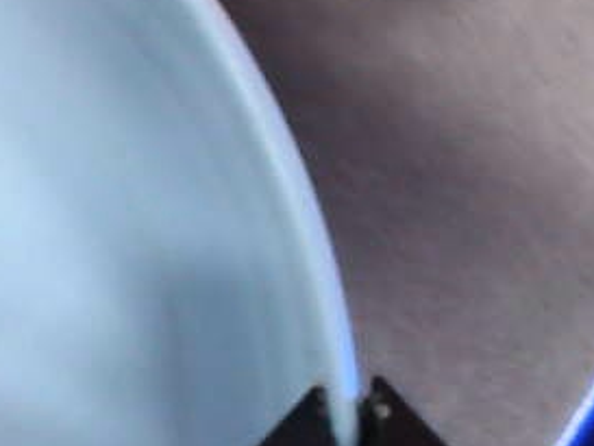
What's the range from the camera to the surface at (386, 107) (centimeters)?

31.2cm

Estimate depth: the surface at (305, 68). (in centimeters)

32.0cm

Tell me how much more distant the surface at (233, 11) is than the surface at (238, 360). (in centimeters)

16.8cm

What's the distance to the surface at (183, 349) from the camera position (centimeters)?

17.4cm

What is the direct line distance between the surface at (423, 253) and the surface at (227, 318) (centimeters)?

14.9cm

